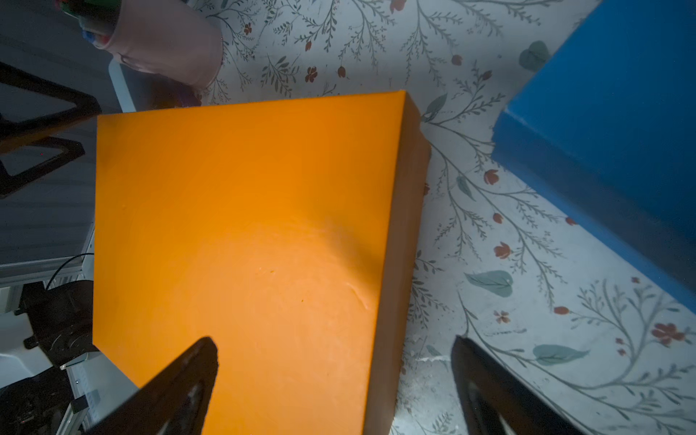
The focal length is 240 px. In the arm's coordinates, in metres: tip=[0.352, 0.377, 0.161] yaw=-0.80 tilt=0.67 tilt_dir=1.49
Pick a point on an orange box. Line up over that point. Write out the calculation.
Orange box: at (259, 204)
Spot straight below the gripper: (369, 321)
Offset right in the picture: about -0.075 m
Offset up in the picture: about 0.058 m
Picture right, in the arm's axes = (cos(yaw), sin(yaw)) = (cos(-0.80), sin(-0.80)) = (0.697, -0.717)
Picture up, in the arm's axes = (-sin(yaw), cos(yaw)) = (0.717, 0.697)
Move = offset right * picture right + offset up * picture up = -0.075 * (0.697, -0.717) + 0.058 * (0.717, 0.697) = (-0.011, 0.094) m
Target = tip + move = (0.352, 0.377) + (-0.011, 0.094) = (0.341, 0.471) m
Distance to move = sqrt((-0.011)^2 + 0.094^2) = 0.095 m
Lined up before the move (within 0.02 m)? 0.095 >= 0.02, so no
